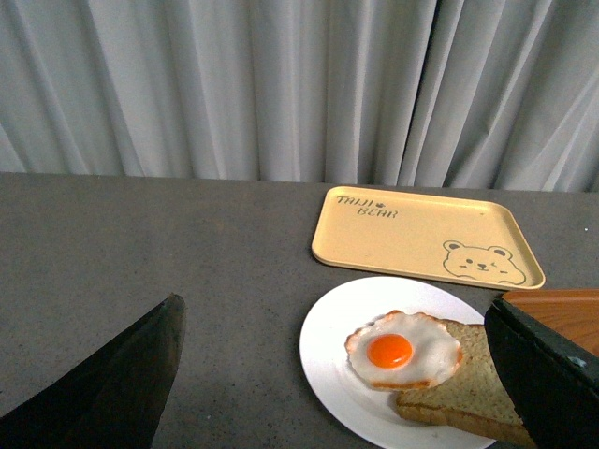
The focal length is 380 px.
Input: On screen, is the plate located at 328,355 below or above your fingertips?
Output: Below
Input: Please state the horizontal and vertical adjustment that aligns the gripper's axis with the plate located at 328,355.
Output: Right 20 millimetres, then down 219 millimetres
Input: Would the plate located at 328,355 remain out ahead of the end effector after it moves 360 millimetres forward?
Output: Nope
